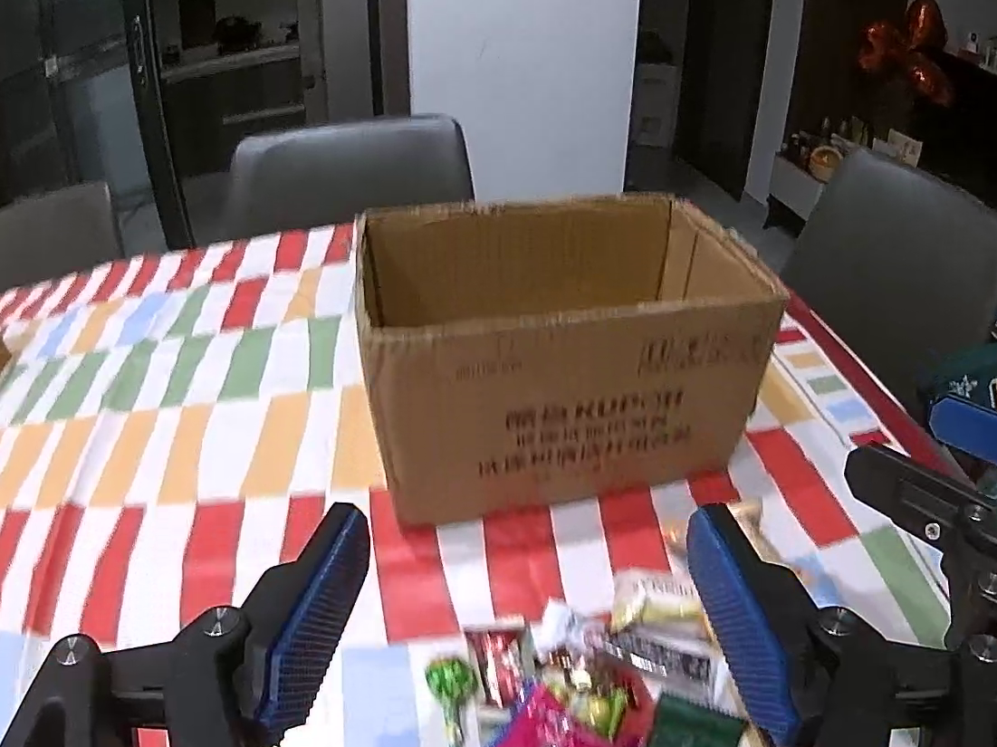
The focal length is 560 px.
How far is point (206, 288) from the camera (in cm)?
57.2
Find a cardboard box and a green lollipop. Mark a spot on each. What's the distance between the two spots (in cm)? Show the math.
Cardboard box: pixel (551, 350), depth: about 26.8 cm
Green lollipop: pixel (451, 677), depth: about 24.4 cm
Difference across the image: about 16.9 cm
Depth difference = 26.8 - 24.4 = 2.4 cm
Total distance = sqrt(difference across the image^2 + depth difference^2) = sqrt(16.9^2 + 2.4^2) = 17.1 cm
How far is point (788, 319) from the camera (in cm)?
54.4
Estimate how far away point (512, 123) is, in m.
1.378
